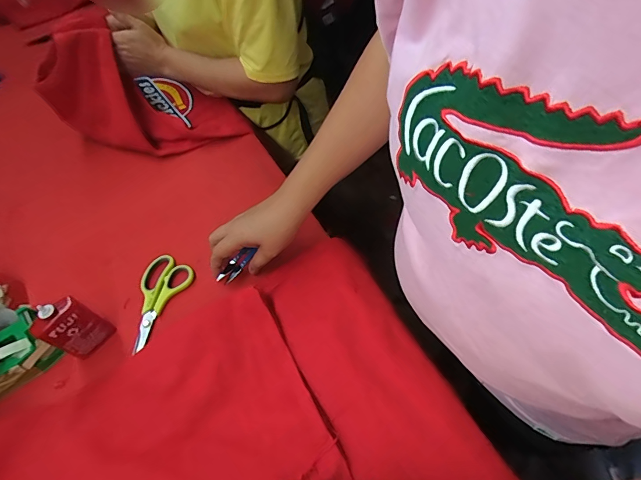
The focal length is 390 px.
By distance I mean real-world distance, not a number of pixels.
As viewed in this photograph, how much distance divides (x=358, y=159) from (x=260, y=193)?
0.228 meters

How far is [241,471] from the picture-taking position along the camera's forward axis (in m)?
0.414

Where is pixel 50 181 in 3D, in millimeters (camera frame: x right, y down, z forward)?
(-476, -103, 687)

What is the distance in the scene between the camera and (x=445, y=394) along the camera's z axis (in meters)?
0.461

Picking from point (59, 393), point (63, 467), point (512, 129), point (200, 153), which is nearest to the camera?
point (512, 129)

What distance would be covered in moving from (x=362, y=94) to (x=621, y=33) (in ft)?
1.108

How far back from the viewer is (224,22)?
628 millimetres

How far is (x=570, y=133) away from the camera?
0.568 ft

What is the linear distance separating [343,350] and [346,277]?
0.103m

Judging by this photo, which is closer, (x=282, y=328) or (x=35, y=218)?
(x=282, y=328)

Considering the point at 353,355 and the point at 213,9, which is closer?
the point at 353,355

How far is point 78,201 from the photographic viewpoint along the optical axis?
65.3 centimetres

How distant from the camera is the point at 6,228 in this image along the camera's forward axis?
0.682 m

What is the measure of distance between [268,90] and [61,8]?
2.800 ft

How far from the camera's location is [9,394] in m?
0.501

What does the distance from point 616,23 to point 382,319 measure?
0.410m

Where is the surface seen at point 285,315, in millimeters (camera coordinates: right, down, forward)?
(-46, 100, 517)

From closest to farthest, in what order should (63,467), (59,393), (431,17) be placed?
(431,17) → (63,467) → (59,393)

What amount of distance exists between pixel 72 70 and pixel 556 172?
0.759 m

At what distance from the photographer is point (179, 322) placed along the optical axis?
51.4 centimetres

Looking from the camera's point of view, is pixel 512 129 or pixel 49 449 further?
pixel 49 449

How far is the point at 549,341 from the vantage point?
239 mm

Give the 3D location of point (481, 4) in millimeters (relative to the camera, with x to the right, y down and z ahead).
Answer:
(80, -118, 194)
